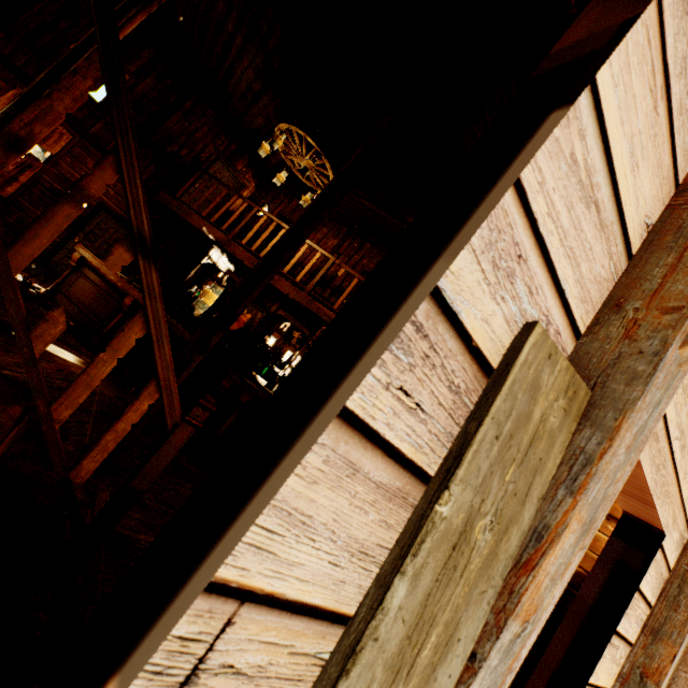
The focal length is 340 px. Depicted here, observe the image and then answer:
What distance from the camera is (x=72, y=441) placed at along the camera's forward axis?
309cm

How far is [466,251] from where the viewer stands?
0.58 meters

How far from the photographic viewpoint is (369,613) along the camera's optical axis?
0.52 metres

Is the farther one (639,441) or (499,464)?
(639,441)

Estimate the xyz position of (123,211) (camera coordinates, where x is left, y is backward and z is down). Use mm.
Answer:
(5755, -8961, -3458)

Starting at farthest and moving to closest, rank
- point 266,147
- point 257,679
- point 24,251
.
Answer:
point 266,147, point 24,251, point 257,679

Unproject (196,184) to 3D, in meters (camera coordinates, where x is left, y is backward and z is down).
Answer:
(4.21, -9.79, -4.54)

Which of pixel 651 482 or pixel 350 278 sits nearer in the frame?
pixel 651 482

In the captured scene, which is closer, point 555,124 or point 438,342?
point 438,342

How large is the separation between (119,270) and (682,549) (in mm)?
3670

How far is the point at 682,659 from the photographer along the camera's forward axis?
11.2ft

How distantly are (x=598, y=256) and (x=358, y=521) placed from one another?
805mm

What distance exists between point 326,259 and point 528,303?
9.38 m

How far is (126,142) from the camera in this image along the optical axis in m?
1.53

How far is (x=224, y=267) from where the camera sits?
313 inches

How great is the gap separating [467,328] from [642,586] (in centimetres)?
229

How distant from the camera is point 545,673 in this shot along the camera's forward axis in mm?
1847

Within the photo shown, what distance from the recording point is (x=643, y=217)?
887 millimetres

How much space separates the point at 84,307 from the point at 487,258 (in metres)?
6.99

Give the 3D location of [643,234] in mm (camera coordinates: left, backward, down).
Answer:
(-791, -909, -288)

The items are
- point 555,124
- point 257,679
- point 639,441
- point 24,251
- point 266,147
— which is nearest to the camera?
point 257,679

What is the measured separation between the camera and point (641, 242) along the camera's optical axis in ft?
2.99

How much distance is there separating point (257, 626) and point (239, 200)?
37.1 ft
